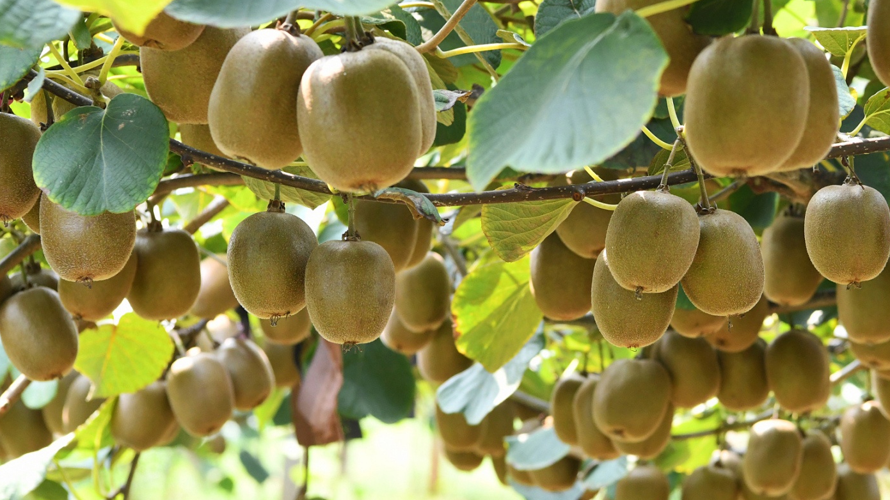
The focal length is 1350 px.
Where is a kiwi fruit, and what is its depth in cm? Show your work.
Pixel: (262, 98)
Edges: (245, 162), (278, 29)
Span in the image = √((278 − 245)² + (162 − 29)²) = 137 px
Real span ≈ 6.3 cm
Distance from the camera = focal length × real span / span in the image = 1350 × 6.3 / 137 = 62.1 cm
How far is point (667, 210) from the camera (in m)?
0.704
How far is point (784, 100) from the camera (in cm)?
57.5
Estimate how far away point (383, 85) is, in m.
0.607
